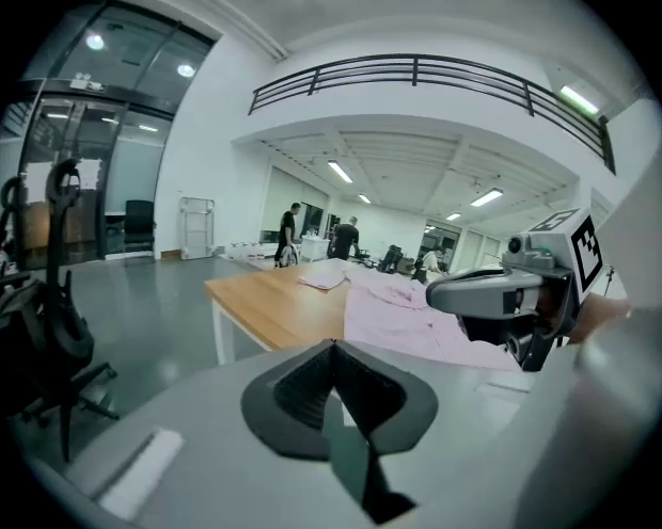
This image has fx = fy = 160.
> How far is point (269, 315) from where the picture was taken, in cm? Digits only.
38.3
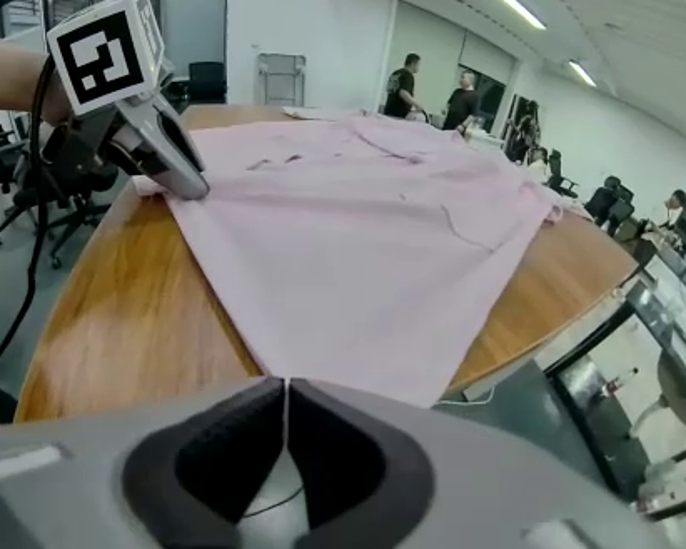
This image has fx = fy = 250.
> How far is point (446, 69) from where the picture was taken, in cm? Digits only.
382.4
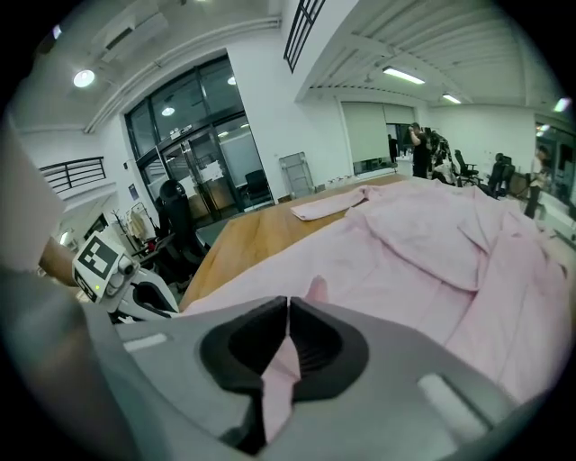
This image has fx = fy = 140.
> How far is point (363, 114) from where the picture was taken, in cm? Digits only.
293.6
